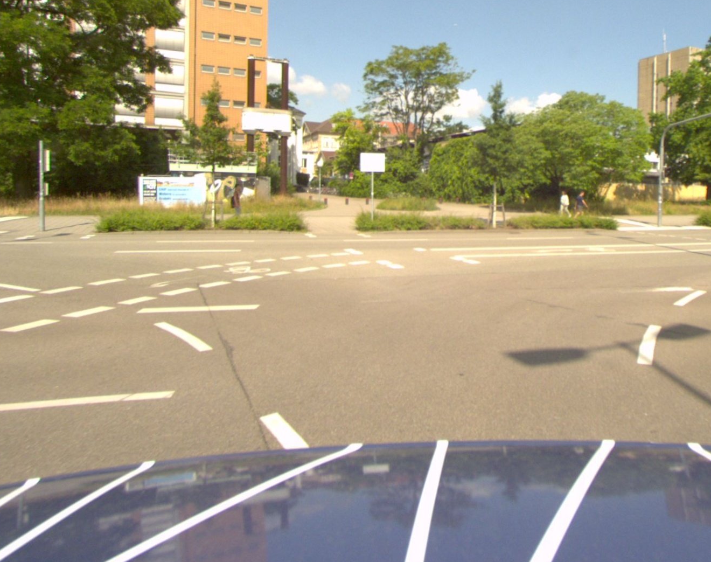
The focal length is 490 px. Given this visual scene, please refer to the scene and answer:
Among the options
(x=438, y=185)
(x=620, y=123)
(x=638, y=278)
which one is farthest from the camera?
(x=438, y=185)

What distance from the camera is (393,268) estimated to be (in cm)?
1150

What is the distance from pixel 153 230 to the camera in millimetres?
20528

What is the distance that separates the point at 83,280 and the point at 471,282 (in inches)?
292

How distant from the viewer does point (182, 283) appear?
10.00m

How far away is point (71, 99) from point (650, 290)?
32.2m

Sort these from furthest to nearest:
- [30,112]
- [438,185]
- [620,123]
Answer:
[438,185]
[30,112]
[620,123]

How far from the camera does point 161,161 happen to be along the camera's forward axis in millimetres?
36386

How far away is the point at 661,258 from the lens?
1167cm

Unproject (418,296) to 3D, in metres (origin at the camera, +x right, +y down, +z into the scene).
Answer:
(1.11, 0.24, 8.27)

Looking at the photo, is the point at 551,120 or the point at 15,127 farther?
the point at 551,120

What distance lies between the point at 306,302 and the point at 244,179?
2405 cm

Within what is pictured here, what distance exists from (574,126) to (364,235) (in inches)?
597

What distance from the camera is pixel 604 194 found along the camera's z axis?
35644 millimetres

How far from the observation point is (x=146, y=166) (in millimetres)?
36985

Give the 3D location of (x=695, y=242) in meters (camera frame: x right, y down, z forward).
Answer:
(12.35, -1.25, 15.98)

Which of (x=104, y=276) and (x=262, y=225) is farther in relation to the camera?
(x=262, y=225)

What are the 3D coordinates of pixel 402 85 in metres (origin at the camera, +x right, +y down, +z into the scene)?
(5.15, -20.79, 50.02)

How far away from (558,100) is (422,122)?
20934 millimetres

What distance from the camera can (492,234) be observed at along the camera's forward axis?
19540 mm

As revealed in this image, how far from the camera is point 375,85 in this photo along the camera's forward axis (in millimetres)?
47370

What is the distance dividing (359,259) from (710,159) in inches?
1295

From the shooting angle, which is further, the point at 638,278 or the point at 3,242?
the point at 3,242
